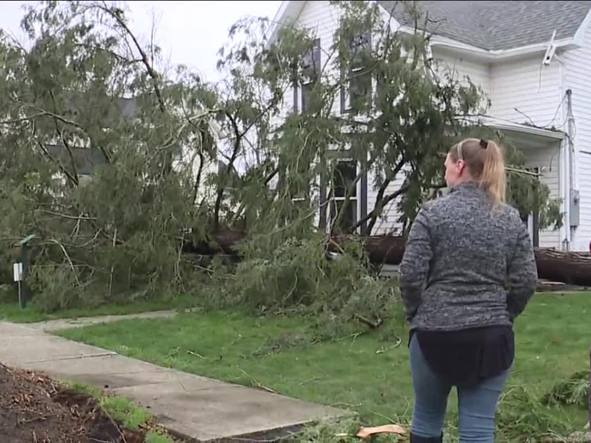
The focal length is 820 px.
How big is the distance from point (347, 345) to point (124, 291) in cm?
432

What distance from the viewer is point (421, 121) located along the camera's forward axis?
34.1ft

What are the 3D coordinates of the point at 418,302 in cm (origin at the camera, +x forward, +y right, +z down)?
(326, 49, 32)

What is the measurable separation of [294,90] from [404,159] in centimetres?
187

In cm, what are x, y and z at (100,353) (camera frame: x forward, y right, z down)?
(754, -181, 123)

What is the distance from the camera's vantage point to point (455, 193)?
132 inches

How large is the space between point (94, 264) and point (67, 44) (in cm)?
321

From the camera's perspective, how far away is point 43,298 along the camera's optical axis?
1043 cm

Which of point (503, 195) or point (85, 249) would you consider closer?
point (503, 195)

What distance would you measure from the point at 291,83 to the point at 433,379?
8365 millimetres

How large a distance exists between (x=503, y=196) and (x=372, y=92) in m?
7.06

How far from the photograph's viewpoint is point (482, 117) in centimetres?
1175

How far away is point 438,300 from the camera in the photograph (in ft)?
10.6

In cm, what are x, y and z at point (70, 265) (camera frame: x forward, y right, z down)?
(1065, -296, 58)

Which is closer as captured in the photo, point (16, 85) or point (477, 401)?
point (477, 401)

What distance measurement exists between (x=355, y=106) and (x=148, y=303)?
3835mm

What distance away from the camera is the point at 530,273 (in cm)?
335

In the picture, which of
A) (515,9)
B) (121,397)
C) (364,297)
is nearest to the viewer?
(121,397)

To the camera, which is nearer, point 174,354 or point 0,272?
point 174,354

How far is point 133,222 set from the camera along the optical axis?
34.0 feet

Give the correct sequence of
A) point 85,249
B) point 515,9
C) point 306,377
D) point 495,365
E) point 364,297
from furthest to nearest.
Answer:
point 515,9, point 85,249, point 364,297, point 306,377, point 495,365

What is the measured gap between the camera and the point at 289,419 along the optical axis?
5007mm

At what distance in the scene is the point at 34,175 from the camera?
11.7m
